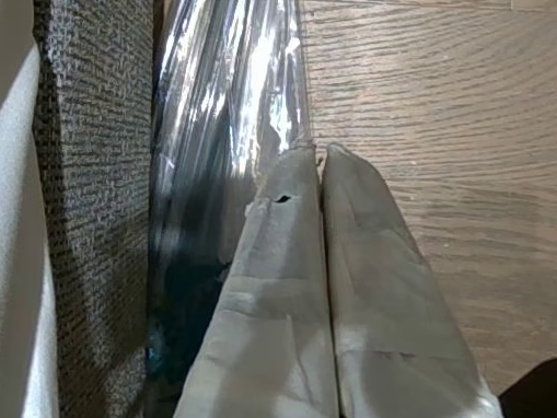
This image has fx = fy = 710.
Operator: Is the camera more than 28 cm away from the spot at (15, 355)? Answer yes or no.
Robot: No
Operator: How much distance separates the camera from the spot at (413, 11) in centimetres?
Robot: About 53.9 cm
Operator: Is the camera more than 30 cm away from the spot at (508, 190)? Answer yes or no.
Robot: Yes
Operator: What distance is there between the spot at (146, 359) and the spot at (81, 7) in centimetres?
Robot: About 27.8 cm
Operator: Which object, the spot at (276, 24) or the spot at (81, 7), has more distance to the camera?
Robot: The spot at (276, 24)
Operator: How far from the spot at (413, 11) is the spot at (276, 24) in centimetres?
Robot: About 11.0 cm
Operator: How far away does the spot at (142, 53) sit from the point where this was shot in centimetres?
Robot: About 38.7 cm
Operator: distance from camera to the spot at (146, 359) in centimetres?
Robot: About 47.1 cm
